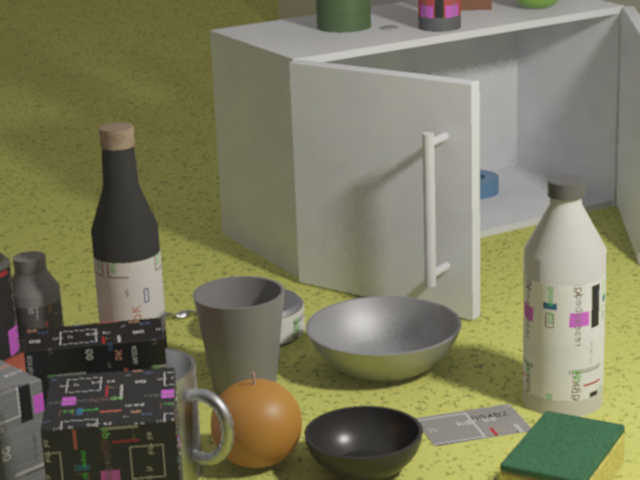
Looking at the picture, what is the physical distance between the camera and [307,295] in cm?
156.3

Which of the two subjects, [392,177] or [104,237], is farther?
[392,177]

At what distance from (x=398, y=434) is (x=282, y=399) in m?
0.102

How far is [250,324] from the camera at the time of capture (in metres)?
1.300

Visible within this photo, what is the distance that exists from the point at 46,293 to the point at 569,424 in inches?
19.72

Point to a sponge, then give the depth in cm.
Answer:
[566,450], 114.4 cm

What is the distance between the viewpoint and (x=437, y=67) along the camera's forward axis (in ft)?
6.070

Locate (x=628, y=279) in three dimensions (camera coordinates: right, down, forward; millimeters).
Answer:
(319, 41, 1571)

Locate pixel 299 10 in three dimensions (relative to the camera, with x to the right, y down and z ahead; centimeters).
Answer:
(-3.7, -41.9, 277.5)

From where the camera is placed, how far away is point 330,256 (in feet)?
5.113

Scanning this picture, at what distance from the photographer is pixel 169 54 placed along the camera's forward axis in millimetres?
2711

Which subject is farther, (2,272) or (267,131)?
(267,131)

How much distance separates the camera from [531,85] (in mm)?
1894

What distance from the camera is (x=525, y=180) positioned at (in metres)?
1.885

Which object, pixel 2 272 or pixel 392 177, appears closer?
pixel 2 272

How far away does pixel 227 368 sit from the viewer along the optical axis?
51.99 inches

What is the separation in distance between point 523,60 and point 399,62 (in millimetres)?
177

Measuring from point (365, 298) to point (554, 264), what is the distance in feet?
0.827
